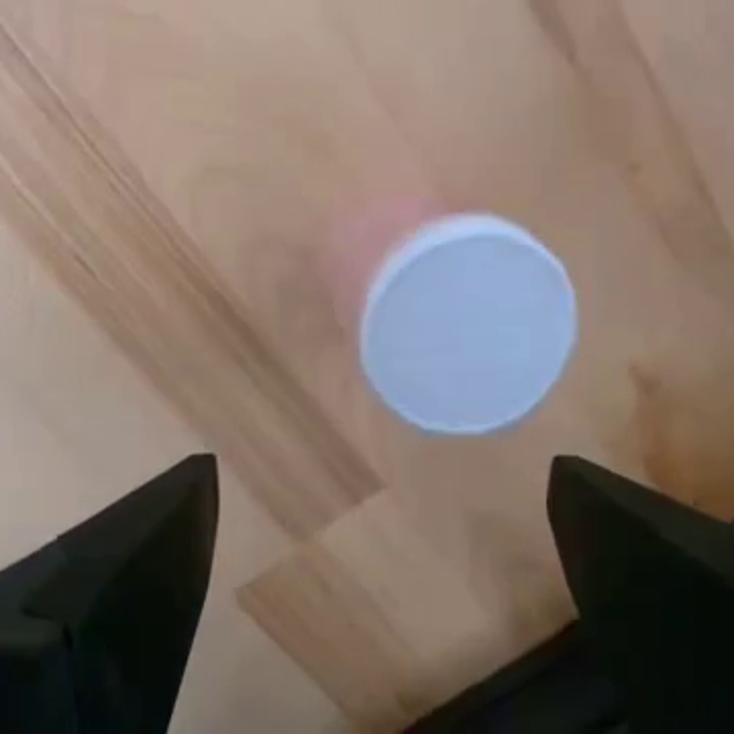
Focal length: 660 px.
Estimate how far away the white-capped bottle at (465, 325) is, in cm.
7.9
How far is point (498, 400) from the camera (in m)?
0.08
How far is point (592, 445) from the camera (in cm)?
15.5
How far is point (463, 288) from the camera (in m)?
0.08
